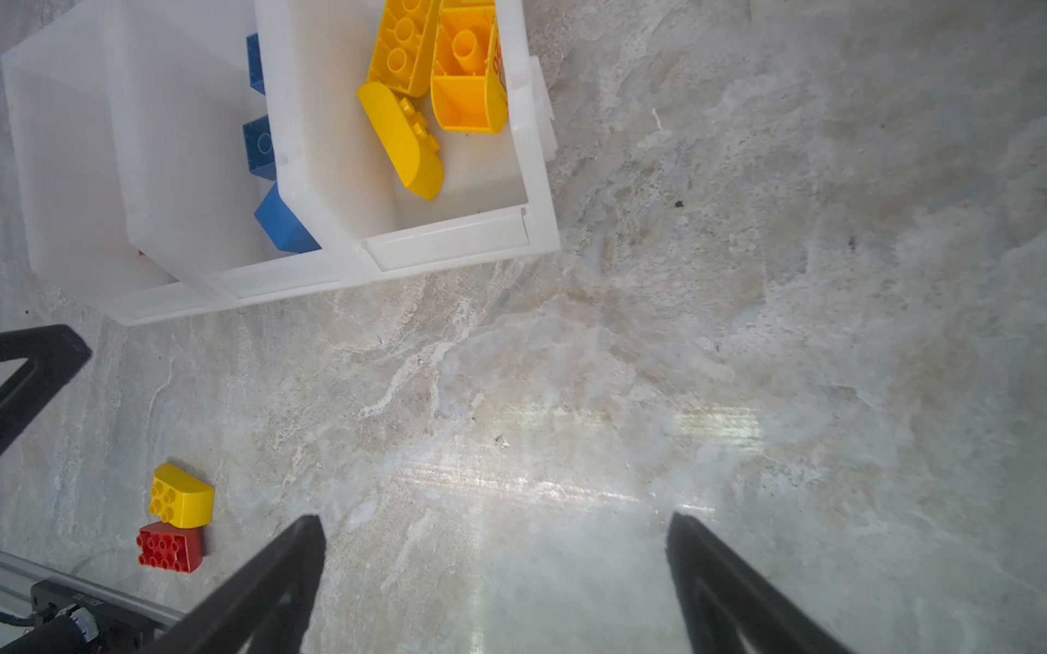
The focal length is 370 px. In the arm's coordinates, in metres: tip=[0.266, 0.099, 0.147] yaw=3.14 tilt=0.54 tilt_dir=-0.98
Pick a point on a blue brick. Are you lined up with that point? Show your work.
Blue brick: pixel (292, 239)
Spot straight below the gripper: (564, 407)
Offset right in the picture ≈ -0.175 m
Offset up in the picture ≈ 0.101 m
Picture right, in the arm's axes = (cos(yaw), sin(yaw)) = (cos(3.14), sin(3.14)) = (-1.000, 0.002)
Picture up, in the arm's axes = (-sin(yaw), cos(yaw)) = (-0.002, -1.000)
Move = offset right × picture right + offset up × picture up = -0.175 × (-1.000, 0.002) + 0.101 × (-0.002, -1.000) = (0.175, -0.101) m
Target = tip + move = (0.266, 0.099) + (0.175, -0.101) = (0.441, -0.002) m
Distance to move = √(0.175² + (-0.101)²) = 0.202 m
Lined up (within 0.02 m)? 0.202 ≥ 0.02, so no
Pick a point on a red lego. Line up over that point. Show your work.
Red lego: pixel (169, 546)
Spot straight below the gripper: (564, 407)
Offset right in the picture ≈ -0.342 m
Offset up in the picture ≈ -0.135 m
Picture right, in the arm's axes = (cos(yaw), sin(yaw)) = (cos(3.14), sin(3.14)) = (-1.000, 0.002)
Picture up, in the arm's axes = (-sin(yaw), cos(yaw)) = (-0.002, -1.000)
Move = offset right × picture right + offset up × picture up = -0.342 × (-1.000, 0.002) + (-0.135) × (-0.002, -1.000) = (0.342, 0.134) m
Target = tip + move = (0.266, 0.099) + (0.342, 0.134) = (0.608, 0.233) m
Distance to move = √(0.342² + 0.134²) = 0.367 m
Lined up to begin with (within 0.02 m)? 0.367 ≥ 0.02, so no
